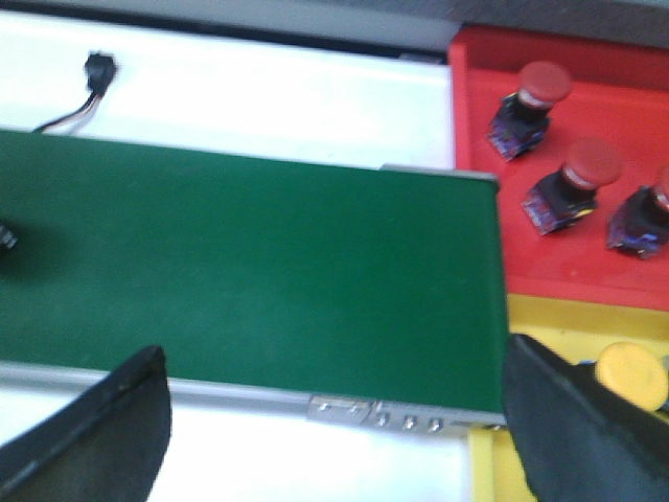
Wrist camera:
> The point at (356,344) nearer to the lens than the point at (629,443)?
no
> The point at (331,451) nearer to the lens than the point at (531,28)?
yes
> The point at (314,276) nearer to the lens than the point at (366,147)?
yes
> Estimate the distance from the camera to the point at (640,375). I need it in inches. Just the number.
10.9
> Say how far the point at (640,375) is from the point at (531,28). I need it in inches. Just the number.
11.4
